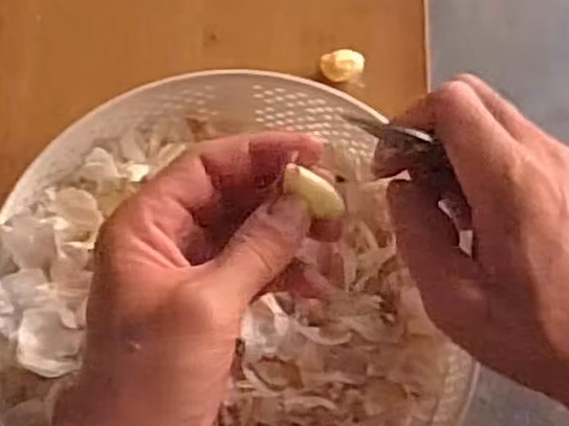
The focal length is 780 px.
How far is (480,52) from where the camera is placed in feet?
3.381

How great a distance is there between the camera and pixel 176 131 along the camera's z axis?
1.378 feet

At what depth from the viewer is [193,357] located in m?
0.278

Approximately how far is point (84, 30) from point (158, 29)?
0.044 meters

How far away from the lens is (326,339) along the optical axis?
392 millimetres

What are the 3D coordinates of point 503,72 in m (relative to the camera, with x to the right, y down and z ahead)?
(0.280, -0.177, 1.016)

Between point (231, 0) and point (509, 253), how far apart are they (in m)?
0.274

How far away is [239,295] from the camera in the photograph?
0.290m

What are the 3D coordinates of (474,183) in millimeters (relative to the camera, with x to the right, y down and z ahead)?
(68, -10, 282)

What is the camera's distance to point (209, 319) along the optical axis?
0.280m

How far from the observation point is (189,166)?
310 mm

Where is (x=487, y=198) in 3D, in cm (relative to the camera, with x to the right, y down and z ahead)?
(7.3, -0.5, 28.0)

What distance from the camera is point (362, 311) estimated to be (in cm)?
39.6

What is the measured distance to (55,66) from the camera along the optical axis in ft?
1.553

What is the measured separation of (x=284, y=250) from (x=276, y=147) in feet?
0.134

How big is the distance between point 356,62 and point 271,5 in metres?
0.069

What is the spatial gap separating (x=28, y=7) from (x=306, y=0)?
166mm
